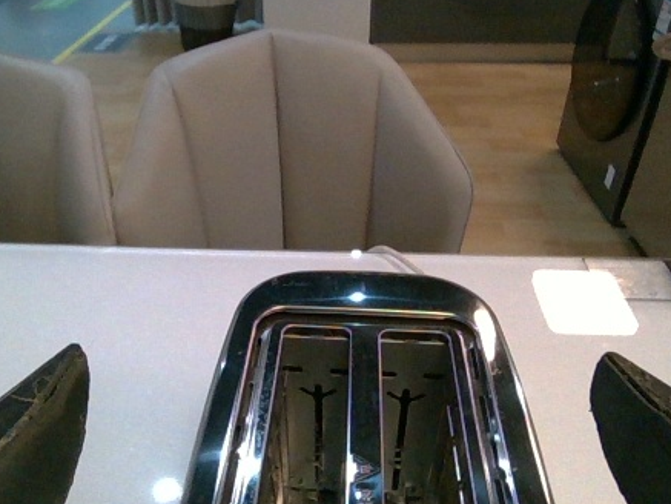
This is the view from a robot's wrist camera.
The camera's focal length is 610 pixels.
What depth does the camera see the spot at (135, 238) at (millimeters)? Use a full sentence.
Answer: The distance from the camera to the spot at (135, 238) is 785 millimeters.
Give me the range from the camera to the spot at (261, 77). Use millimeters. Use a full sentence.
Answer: The camera is separated from the spot at (261, 77) by 864 millimeters.
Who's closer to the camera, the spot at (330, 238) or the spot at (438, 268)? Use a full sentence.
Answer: Of the spot at (330, 238) and the spot at (438, 268), nearest the camera position is the spot at (438, 268).
